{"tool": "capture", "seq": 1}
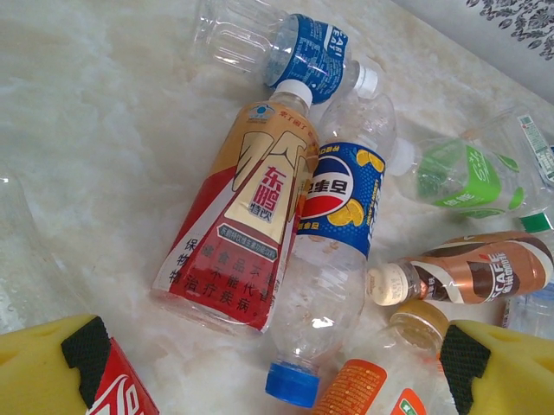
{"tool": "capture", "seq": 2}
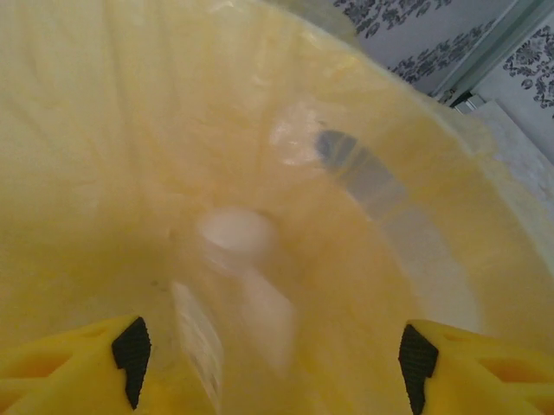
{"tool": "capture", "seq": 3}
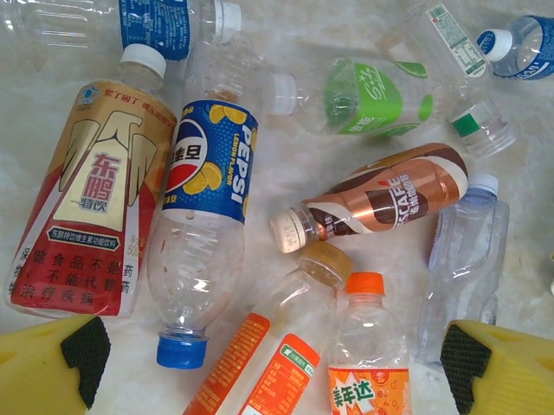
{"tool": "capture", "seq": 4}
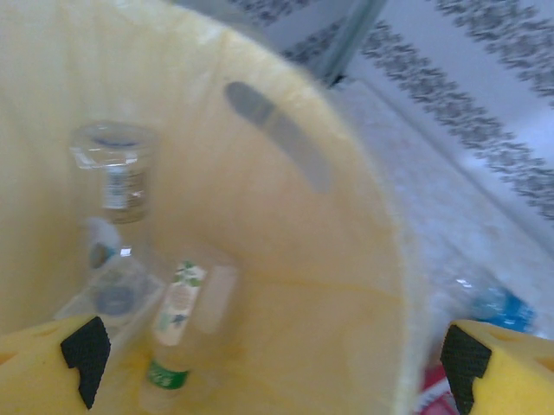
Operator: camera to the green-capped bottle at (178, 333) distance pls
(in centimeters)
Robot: 31.0 centimeters
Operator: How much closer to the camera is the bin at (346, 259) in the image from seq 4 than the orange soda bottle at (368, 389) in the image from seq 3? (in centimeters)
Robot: 4.0 centimeters
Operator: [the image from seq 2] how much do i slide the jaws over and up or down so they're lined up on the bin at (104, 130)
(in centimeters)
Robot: left 8.3 centimeters; up 3.5 centimeters
